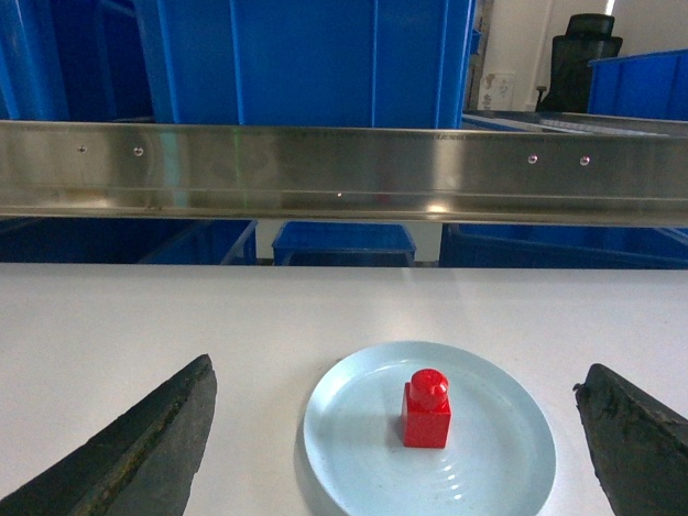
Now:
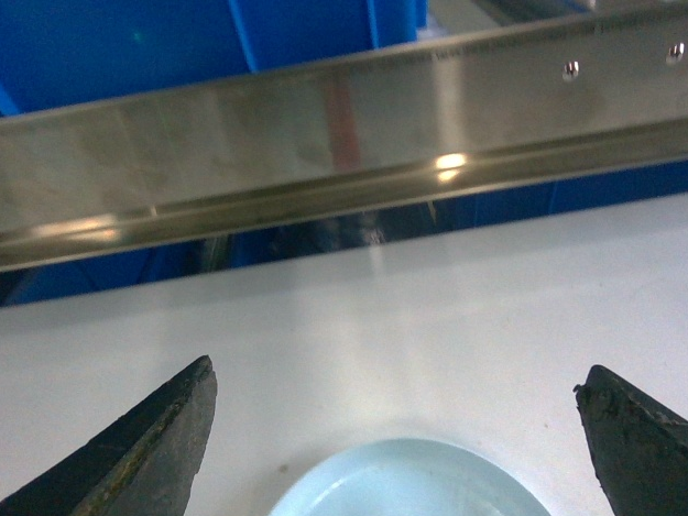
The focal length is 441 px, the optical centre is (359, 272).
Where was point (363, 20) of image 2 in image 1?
[432, 115]
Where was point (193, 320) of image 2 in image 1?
[278, 286]
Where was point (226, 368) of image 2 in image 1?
[301, 309]
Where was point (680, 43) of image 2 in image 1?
[587, 156]
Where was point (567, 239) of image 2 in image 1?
[533, 279]
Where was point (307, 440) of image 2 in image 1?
[357, 347]
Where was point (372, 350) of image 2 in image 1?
[402, 313]
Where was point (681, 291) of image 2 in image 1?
[604, 310]
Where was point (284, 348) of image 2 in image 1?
[342, 305]
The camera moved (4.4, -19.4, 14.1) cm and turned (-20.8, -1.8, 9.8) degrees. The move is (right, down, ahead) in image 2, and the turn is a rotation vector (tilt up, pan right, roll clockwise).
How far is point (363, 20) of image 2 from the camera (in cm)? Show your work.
Same point in image 1: (432, 115)
Lens distortion: small
Corrected for the turn = (432, 115) rotated by (20.8, 1.8, -9.8) degrees = (415, -120)
Parallax in y = -120 − 20 = -140 px
Pixels from centre = -120 − 272 = -392 px
Depth = (focal length × move down − pixels from centre × move ahead) ÷ parallax = (441 × (-19.4) − (-392) × 14.1) ÷ (-140) = (-8555.4 − (-5527.2)) ÷ (-140) = -3028.2 ÷ (-140) = 21.6 cm
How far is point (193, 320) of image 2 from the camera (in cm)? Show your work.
Same point in image 1: (278, 286)
Lens distortion: small
Corrected for the turn = (278, 286) rotated by (20.8, 1.8, -9.8) degrees = (278, 135)
Parallax in y = 135 − 320 = -185 px
Pixels from centre = 135 − 272 = -137 px
Depth = (focal length × move down − pixels from centre × move ahead) ÷ parallax = (441 × (-19.4) − (-137) × 14.1) ÷ (-185) = (-8555.4 − (-1931.7)) ÷ (-185) = -6623.7 ÷ (-185) = 35.8 cm
